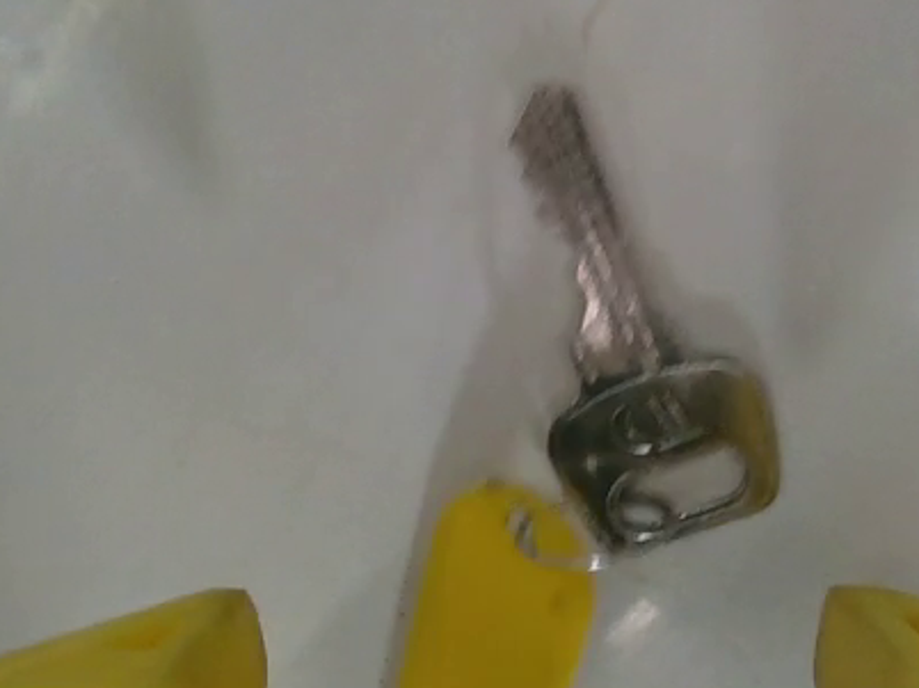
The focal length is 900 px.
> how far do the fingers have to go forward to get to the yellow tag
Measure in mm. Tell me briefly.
8 mm along the approach axis.
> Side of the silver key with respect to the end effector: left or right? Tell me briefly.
From what I can see, right.
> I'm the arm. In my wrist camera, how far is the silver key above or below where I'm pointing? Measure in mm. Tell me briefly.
19 mm up relative to the gripper axis.
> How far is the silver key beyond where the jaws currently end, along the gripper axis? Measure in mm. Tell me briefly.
15 mm from the fingertips.
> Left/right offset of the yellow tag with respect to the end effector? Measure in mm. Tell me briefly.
That's 4 mm to the left.
